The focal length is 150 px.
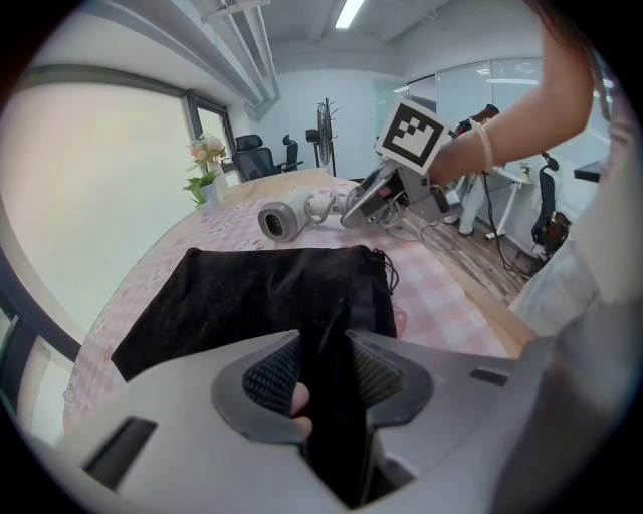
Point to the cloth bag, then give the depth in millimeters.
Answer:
[261,295], 162 millimeters

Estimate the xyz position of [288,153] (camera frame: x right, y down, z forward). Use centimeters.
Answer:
(-63.1, -202.0, 255.2)

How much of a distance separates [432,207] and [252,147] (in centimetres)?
205.1

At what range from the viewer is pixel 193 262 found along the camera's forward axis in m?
0.223

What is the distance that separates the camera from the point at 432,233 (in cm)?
151.6

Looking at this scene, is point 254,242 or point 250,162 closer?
point 254,242

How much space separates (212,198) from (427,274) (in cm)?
73.8

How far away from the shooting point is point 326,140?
1669mm

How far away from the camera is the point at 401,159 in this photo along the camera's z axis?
13.7cm

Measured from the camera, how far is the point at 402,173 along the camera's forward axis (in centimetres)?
15.4

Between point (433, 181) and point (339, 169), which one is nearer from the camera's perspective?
point (433, 181)

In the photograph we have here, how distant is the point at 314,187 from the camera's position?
0.547 m

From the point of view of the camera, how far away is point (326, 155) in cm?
180.1

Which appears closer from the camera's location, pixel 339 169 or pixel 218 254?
pixel 218 254

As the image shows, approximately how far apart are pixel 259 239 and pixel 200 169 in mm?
659

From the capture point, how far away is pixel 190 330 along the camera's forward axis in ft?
0.431

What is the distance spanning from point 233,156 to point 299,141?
187.2cm

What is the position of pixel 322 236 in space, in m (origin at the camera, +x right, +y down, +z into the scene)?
(0.001, -0.037, 0.261)
